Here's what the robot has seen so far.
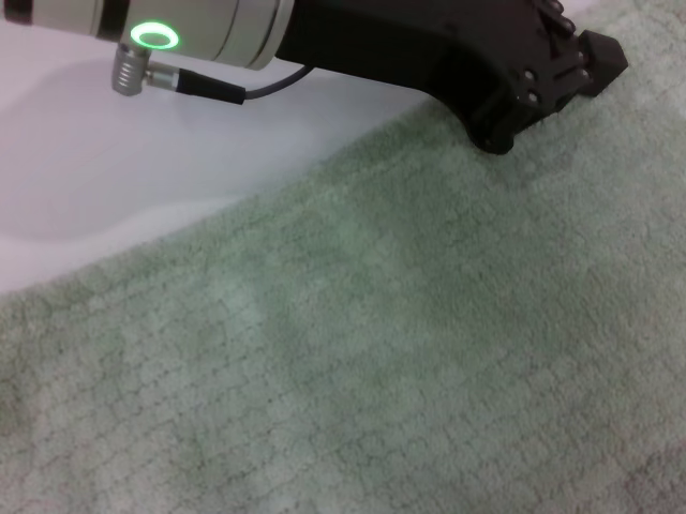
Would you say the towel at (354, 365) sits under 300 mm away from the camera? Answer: Yes
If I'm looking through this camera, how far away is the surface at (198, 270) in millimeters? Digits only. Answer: 247
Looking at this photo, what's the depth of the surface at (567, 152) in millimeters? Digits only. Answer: 263
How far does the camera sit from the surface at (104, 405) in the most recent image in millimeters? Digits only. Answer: 226
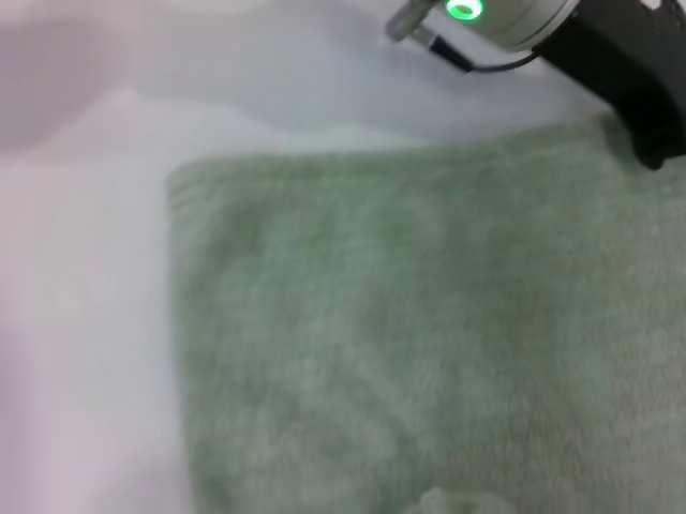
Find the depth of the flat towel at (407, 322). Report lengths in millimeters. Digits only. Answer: 289
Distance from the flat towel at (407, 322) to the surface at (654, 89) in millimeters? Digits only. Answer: 152
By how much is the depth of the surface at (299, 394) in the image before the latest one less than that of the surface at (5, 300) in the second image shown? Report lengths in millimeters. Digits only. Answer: 63
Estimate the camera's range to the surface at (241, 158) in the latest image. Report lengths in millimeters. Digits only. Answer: 316
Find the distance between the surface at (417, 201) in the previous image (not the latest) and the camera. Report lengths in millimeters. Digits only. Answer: 255
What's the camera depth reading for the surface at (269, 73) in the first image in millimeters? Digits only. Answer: 298
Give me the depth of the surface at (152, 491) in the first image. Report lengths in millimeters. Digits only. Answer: 213
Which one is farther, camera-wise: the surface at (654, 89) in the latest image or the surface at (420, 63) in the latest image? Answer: surface at (420, 63) in the latest image
